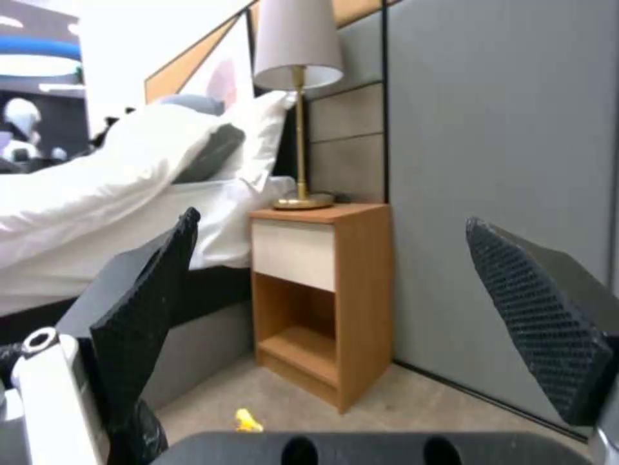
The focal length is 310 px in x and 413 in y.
the spot at pixel (419, 104) depth from viewpoint ... 96.8 centimetres
line length the spot at pixel (454, 351) to the spot at pixel (476, 372) ... 7.2 centimetres
the spot at pixel (461, 47) range from camera ... 86.6 centimetres
